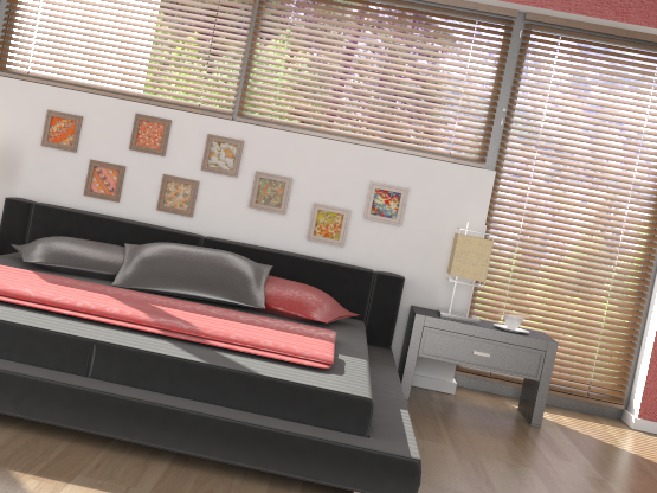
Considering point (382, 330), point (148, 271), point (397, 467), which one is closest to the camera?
point (397, 467)

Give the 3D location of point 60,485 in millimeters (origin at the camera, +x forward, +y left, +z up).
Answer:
(2840, 731, -652)

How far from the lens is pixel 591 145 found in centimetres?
592

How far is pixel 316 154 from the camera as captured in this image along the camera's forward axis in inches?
221

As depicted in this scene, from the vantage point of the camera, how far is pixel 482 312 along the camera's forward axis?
5.93 meters

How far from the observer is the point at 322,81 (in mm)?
5931

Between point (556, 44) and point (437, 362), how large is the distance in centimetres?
185

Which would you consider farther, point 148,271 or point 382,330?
point 382,330

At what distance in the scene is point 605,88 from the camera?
5900 millimetres

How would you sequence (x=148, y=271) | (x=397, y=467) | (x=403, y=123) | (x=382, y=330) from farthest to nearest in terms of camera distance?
(x=403, y=123) → (x=382, y=330) → (x=148, y=271) → (x=397, y=467)

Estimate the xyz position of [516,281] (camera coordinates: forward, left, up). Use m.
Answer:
(5.91, -1.04, -0.19)

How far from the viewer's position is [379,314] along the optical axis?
17.9ft

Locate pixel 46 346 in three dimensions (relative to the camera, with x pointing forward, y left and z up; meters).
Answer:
(3.36, 0.91, -0.33)

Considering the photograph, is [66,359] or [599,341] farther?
[599,341]

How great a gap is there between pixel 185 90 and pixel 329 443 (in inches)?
125

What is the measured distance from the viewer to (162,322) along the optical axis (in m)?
3.73

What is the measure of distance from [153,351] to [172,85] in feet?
9.30

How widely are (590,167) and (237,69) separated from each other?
2.02 meters

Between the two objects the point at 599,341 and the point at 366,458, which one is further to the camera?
the point at 599,341

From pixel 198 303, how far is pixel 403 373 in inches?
50.1

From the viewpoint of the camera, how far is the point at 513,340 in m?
5.19

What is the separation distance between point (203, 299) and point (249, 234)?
91 cm

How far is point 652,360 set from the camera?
18.8 ft
